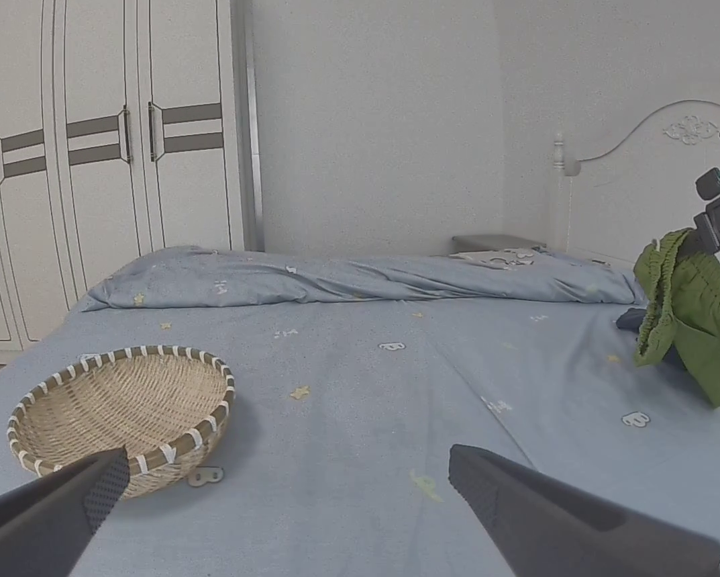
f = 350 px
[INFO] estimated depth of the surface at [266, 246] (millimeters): 1888
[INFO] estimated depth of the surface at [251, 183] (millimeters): 1744
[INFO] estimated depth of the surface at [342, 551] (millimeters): 265
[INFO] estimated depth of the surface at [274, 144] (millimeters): 1761
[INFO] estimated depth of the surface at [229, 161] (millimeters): 1260
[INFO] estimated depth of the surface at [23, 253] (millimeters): 1073
